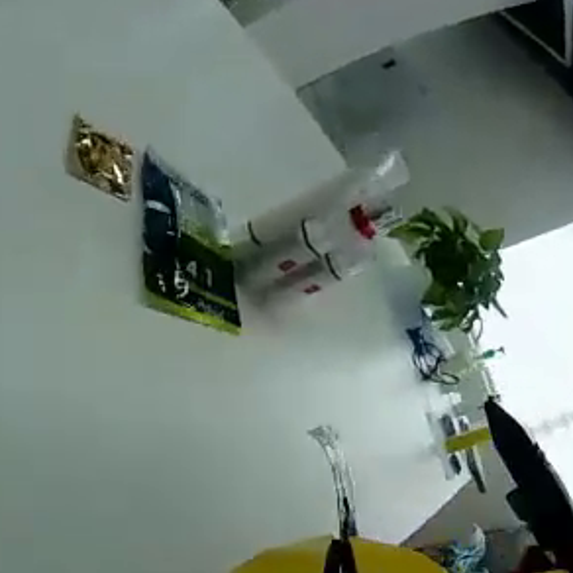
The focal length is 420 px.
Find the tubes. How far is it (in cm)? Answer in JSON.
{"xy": [316, 226], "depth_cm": 35.8}
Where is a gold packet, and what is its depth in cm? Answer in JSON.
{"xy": [103, 159], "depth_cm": 24.8}
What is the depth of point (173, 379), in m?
0.258
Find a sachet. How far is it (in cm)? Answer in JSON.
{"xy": [183, 242], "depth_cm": 31.3}
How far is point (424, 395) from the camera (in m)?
1.058
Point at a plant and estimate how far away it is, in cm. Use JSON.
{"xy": [460, 263], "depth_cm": 111.5}
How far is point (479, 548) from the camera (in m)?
1.578
